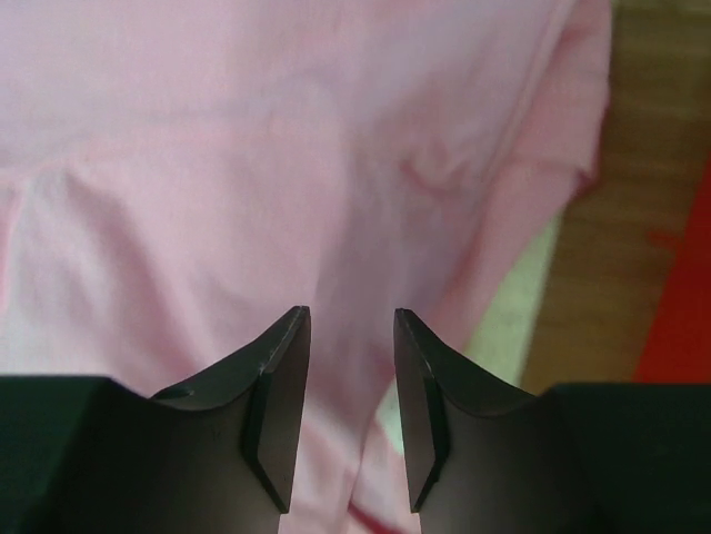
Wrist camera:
hand lateral shift for the pink cloth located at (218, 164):
left 5cm
tool tip to the pink cloth along axis:
5cm
